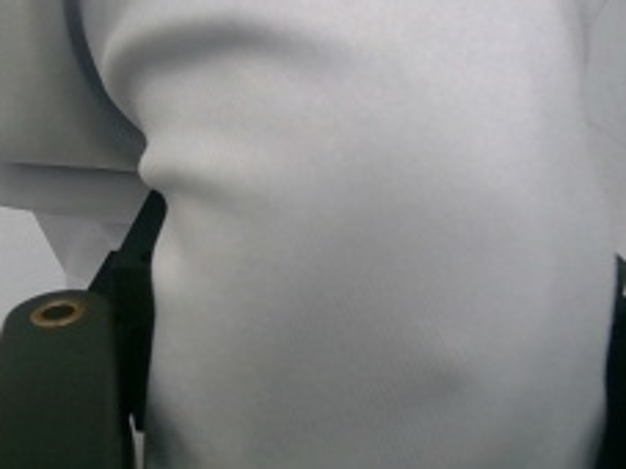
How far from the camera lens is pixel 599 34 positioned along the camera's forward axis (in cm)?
28.2

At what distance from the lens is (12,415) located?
5.9 cm

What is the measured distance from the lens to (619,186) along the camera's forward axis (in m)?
0.248

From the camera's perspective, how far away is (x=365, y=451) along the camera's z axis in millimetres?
63

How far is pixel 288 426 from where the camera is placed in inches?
2.56

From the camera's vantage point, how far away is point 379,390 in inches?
2.46

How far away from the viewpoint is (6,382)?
0.064 meters

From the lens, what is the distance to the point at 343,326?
64 mm

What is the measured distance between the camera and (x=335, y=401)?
64 mm
